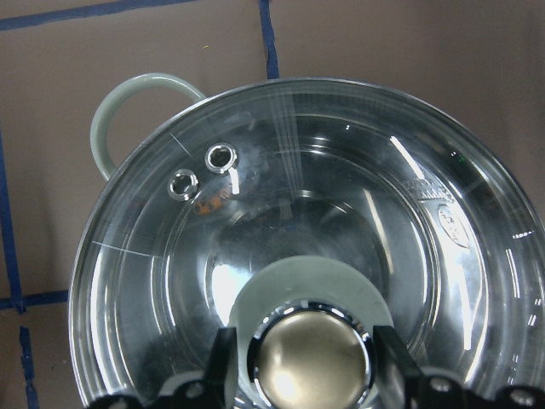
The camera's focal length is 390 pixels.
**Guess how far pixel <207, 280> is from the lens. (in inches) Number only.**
10.5

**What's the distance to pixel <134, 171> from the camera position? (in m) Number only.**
0.201

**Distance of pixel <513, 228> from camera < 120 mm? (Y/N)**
N

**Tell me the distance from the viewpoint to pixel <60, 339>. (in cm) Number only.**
33.3

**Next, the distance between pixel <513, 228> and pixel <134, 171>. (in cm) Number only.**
19.4

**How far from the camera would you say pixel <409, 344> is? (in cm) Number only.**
25.8

